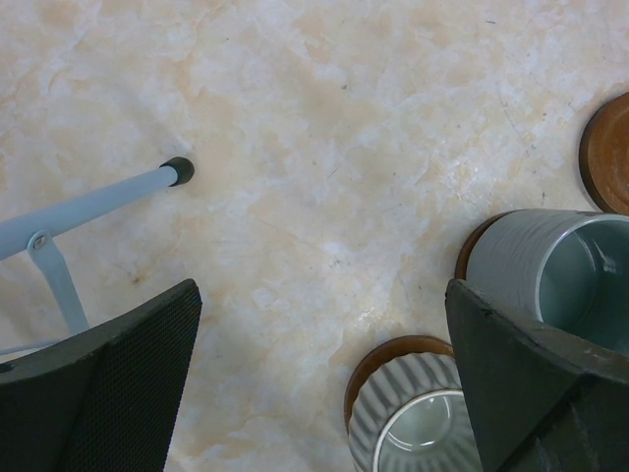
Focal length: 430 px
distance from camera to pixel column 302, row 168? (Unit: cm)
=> 32.4 cm
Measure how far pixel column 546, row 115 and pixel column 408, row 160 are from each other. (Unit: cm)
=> 11.8 cm
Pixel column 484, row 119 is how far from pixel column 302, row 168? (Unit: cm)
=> 14.8 cm
